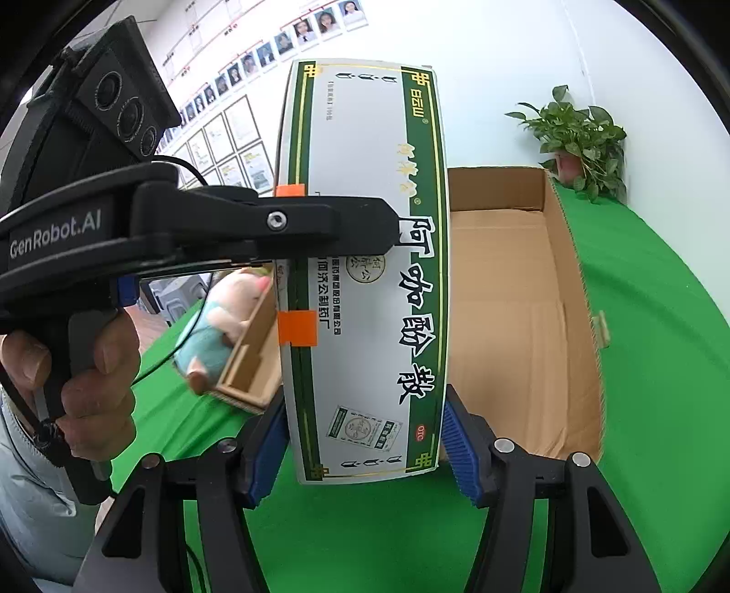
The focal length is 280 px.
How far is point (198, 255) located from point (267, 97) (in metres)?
1.56

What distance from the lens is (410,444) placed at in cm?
10.8

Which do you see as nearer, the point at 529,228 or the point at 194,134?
the point at 529,228

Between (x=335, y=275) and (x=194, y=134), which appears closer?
(x=335, y=275)

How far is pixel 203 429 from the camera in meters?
0.30

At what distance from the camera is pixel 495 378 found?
220 millimetres

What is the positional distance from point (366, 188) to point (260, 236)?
0.04m

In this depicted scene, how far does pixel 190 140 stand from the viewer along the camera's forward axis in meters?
1.44

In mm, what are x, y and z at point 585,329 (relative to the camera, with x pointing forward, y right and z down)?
(165, 169, 10)

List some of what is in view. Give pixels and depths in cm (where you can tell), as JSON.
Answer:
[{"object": "green cloth", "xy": [661, 341]}, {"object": "plush pig", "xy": [224, 314], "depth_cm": 31.3}, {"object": "carton", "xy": [502, 319], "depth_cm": 25.0}]

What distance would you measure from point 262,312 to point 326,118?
0.27 meters

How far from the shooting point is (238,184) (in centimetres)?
152.5

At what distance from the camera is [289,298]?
0.308 ft

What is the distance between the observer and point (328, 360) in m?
0.10

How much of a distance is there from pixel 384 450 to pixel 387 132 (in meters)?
0.13

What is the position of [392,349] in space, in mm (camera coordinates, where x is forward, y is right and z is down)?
(102, 10, 12)

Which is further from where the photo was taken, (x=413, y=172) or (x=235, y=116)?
(x=235, y=116)

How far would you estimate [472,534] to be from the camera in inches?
5.94
